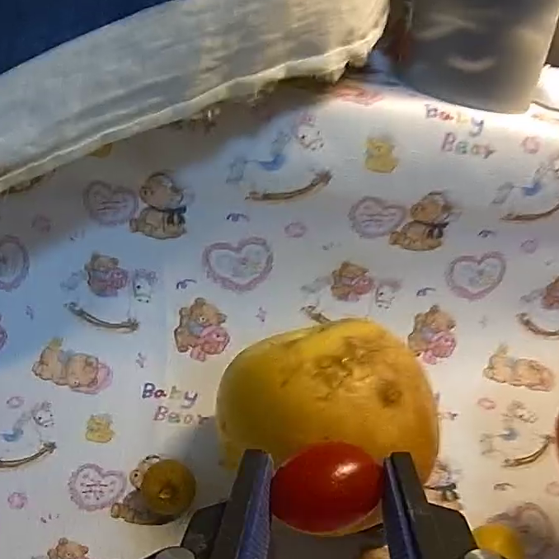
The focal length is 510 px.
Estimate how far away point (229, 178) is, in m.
0.221
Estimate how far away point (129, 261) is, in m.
0.245
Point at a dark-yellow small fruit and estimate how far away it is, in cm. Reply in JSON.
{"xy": [170, 486], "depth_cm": 19.5}
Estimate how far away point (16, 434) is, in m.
0.223
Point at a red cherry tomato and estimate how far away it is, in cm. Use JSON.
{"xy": [326, 487], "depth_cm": 11.1}
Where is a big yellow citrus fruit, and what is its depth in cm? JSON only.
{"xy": [329, 395], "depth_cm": 16.2}
